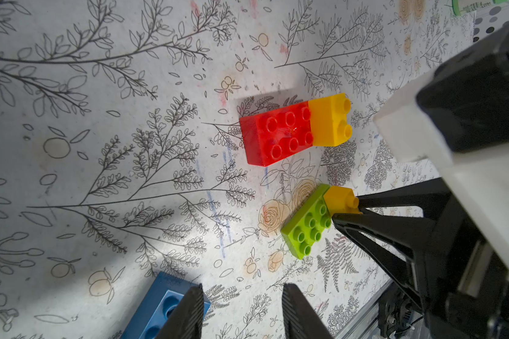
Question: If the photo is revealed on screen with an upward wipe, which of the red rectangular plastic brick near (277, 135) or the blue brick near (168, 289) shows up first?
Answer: the blue brick

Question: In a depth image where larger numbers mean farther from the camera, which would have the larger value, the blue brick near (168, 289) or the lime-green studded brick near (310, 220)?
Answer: the lime-green studded brick

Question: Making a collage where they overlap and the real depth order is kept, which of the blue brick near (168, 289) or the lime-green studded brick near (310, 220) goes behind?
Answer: the lime-green studded brick

